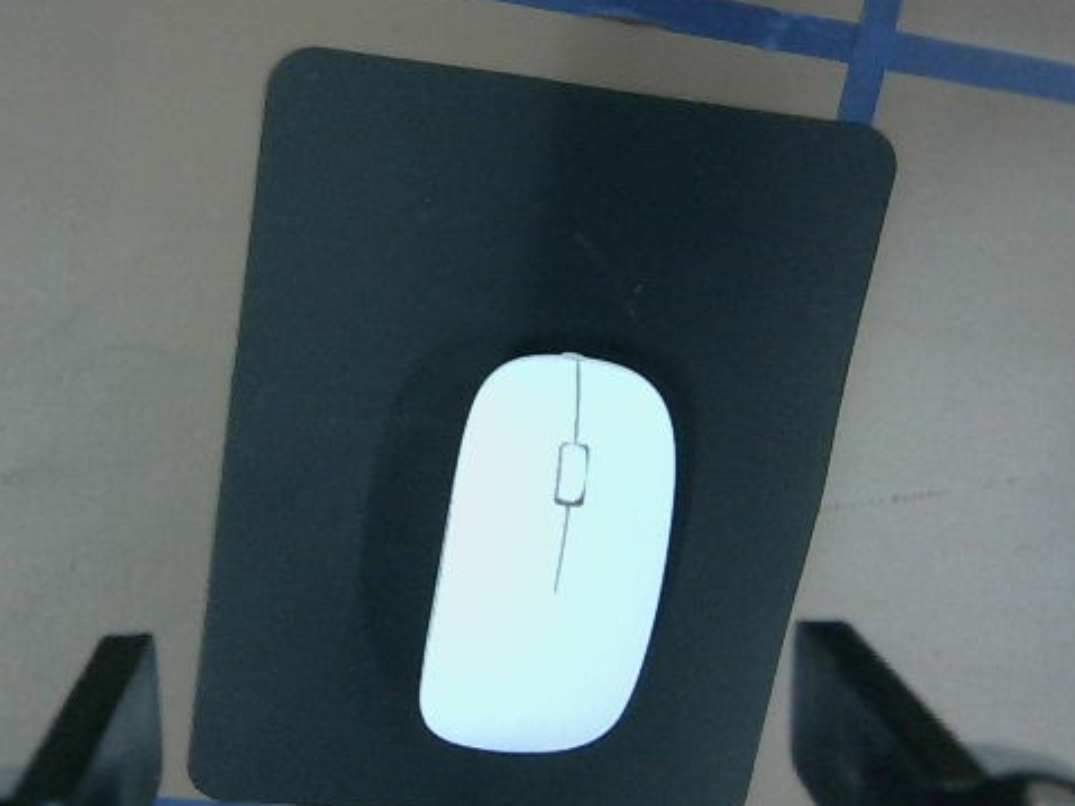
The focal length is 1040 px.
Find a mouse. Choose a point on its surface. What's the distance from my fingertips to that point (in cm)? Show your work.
Where the fingertips would meet: at (469, 657), depth ≈ 16.0 cm
Mouse: at (562, 488), depth ≈ 27.2 cm
Ahead = object depth − fingertip depth = 27.2 − 16.0 = 11.2 cm
Right of the fingertips ≈ 3.2 cm
Down from the fingertips ≈ -0.2 cm
Total distance = √(ahead² + right² + down²) = √(11.2² + 3.2² + (-0.2)²) = 11.6 cm
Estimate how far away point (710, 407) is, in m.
0.282
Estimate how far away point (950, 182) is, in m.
0.276
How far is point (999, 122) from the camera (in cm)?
27.4
